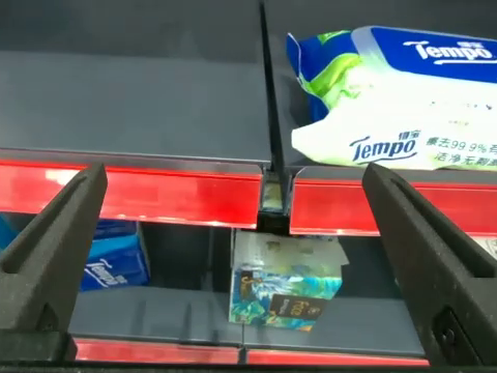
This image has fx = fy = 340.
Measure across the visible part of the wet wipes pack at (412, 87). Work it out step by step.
True size ≈ 9.8 cm
Edges: (410, 169), (414, 30)
Size in the image = √((414 − 410)² + (169 − 30)²) = 139 px
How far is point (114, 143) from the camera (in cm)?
25.1
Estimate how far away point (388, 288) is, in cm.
64.5
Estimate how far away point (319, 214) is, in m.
0.246
